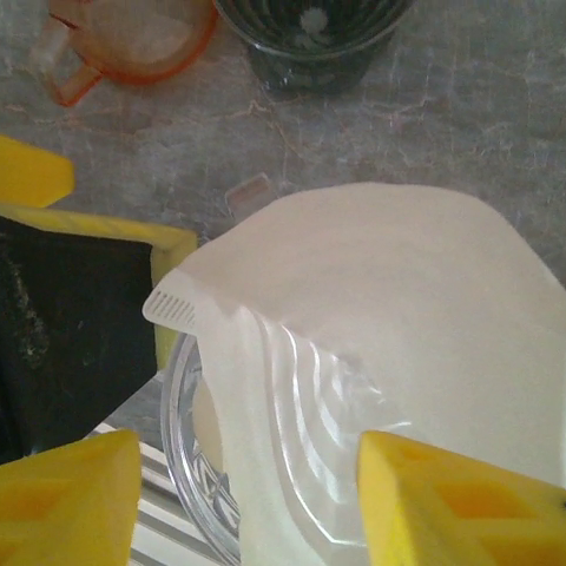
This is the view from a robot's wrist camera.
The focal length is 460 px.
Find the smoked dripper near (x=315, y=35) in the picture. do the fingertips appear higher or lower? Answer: Lower.
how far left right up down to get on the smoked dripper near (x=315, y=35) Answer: 4.1 centimetres to the right; 8.4 centimetres up.
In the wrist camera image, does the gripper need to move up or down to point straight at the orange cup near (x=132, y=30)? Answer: Up.
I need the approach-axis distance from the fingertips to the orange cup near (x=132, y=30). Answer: Around 27.3 centimetres.
